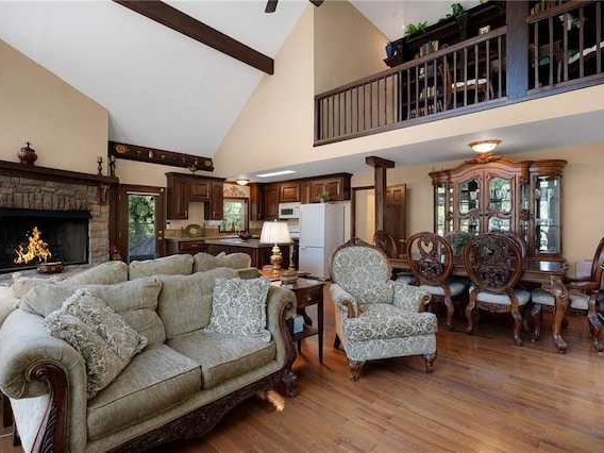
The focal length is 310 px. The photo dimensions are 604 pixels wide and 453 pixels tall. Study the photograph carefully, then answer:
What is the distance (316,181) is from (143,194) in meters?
3.59

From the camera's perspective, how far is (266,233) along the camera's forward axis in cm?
302

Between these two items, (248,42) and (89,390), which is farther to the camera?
(248,42)

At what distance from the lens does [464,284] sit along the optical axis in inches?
153

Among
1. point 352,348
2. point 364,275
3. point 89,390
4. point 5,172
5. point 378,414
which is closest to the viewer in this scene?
point 89,390

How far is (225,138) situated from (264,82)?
1616mm

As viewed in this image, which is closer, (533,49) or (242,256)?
(242,256)

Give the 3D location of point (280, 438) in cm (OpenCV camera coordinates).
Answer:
(-13, 124, 181)

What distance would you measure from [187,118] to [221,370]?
5513mm

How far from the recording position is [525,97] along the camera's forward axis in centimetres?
304

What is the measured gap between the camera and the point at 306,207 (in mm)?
6489

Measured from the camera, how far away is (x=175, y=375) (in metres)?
1.63

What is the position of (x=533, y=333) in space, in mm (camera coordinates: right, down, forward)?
(2485, 1149, 3331)

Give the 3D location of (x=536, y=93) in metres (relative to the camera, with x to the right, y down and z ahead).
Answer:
(2.25, -1.28, 2.98)

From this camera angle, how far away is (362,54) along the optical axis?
5.99 metres

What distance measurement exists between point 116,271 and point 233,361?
3.44 ft

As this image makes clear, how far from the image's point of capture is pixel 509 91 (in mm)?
3142

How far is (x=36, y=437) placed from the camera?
50.8 inches

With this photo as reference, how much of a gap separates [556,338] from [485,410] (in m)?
1.53

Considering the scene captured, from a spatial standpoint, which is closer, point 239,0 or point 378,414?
point 378,414

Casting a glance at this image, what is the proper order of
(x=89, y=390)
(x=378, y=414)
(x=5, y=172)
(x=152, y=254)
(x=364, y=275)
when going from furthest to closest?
(x=152, y=254), (x=5, y=172), (x=364, y=275), (x=378, y=414), (x=89, y=390)

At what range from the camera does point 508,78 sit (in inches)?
124

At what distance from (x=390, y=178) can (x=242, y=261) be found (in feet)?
13.3
